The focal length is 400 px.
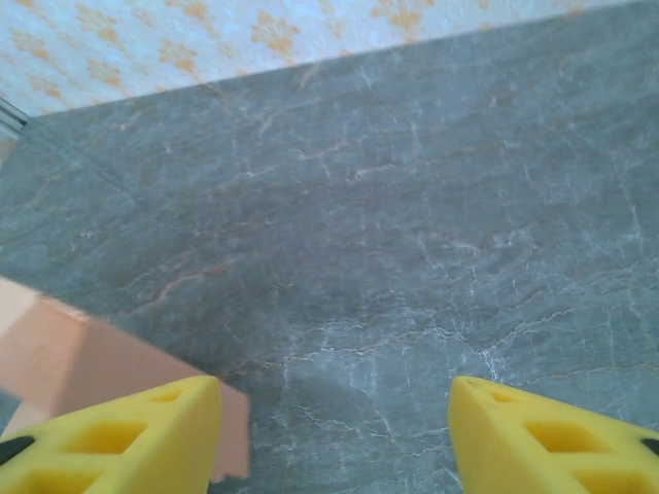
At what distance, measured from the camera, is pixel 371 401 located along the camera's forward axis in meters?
0.274

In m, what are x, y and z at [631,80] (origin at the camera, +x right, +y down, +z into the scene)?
(0.221, -0.121, 0.296)

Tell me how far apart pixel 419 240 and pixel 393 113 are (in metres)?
0.133

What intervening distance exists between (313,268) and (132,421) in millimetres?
266

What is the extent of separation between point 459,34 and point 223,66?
0.279m

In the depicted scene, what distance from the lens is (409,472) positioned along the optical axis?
0.811ft

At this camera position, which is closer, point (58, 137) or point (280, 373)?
point (280, 373)

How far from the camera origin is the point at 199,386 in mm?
83

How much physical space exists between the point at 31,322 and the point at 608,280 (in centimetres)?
31.3

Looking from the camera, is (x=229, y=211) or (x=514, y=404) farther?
(x=229, y=211)

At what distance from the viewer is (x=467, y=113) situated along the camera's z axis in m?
0.340

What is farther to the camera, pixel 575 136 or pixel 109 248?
pixel 109 248

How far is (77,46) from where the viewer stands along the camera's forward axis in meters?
0.518

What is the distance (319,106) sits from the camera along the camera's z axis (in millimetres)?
414

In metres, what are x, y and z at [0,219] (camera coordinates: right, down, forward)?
(-0.481, -0.035, 0.576)

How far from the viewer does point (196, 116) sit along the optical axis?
1.613ft

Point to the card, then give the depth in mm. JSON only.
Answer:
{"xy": [73, 360], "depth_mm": 179}

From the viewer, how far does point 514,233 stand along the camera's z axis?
0.283 metres
